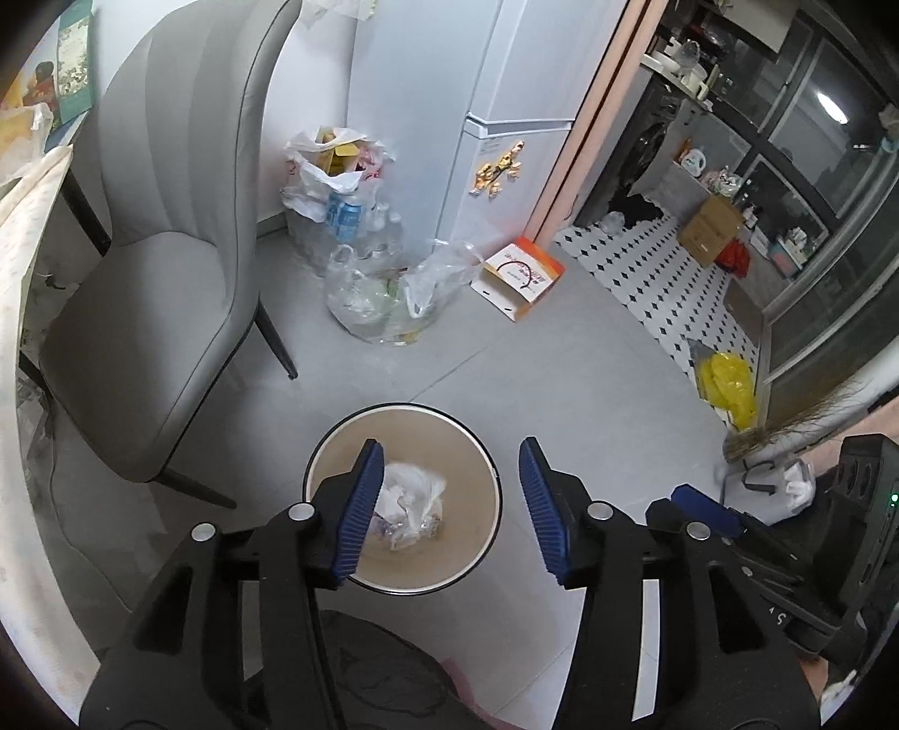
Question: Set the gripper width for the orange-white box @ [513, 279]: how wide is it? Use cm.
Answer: 20.6

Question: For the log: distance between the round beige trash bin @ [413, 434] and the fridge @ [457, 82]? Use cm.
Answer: 72.0

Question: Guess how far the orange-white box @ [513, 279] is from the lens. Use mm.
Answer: 1052

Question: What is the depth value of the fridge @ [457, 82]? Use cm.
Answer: 57.1

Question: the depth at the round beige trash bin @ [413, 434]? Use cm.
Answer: 50.1

